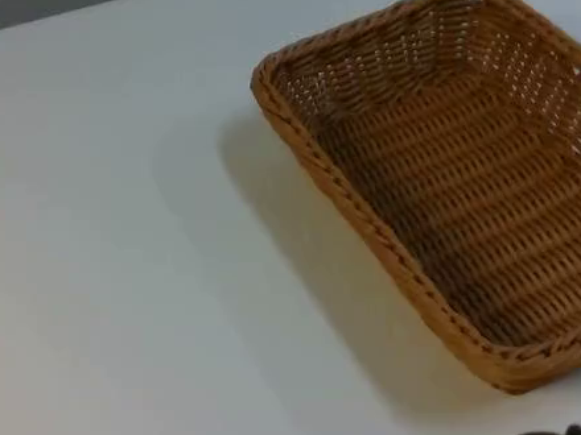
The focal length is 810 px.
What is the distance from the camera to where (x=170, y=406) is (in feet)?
1.49

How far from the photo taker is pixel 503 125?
58.9cm

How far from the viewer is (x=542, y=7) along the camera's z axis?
26.96 inches

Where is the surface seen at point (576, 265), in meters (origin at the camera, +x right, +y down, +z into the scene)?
(0.172, 0.029, 0.497)

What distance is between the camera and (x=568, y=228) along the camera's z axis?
51.7 centimetres

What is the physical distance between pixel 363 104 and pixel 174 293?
21.0 centimetres

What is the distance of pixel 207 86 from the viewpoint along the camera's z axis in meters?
0.66

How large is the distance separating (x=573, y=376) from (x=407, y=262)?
10.9 centimetres

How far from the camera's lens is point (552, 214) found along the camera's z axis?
1.730ft

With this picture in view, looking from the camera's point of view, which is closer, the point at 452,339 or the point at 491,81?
the point at 452,339

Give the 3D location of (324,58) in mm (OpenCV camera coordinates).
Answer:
(24, -112, 579)

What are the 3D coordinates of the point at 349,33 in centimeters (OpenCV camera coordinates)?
(4.1, -13.0, 58.1)

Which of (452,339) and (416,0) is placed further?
(416,0)

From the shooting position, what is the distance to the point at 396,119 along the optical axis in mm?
607

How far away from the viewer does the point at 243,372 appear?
1.531 feet

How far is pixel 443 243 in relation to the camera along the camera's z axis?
1.705ft

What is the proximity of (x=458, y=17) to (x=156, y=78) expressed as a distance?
0.807ft

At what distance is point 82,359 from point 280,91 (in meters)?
0.23

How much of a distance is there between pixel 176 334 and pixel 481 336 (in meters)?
0.18

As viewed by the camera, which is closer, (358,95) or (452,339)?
(452,339)

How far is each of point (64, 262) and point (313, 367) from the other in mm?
192
